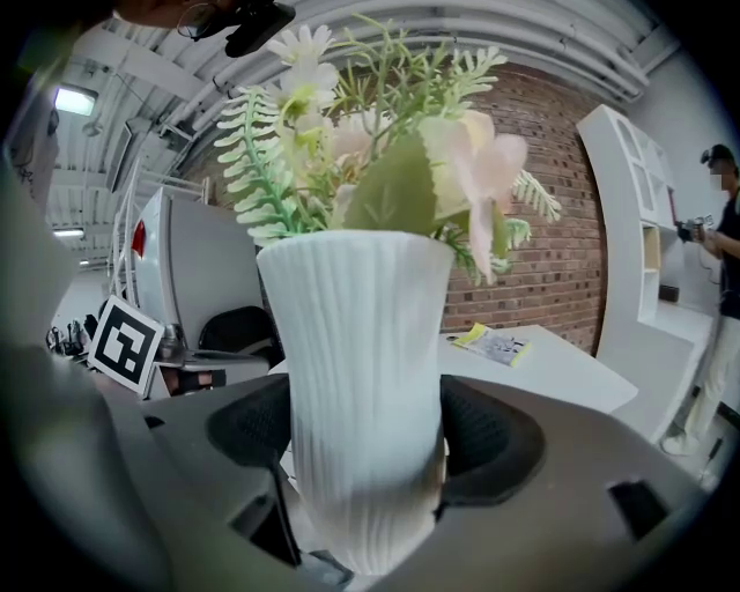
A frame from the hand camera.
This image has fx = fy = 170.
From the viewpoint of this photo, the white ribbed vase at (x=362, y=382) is 0.053 metres away.
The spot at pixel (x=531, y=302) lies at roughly 0.687 metres from the camera.
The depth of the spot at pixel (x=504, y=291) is 0.715 metres.
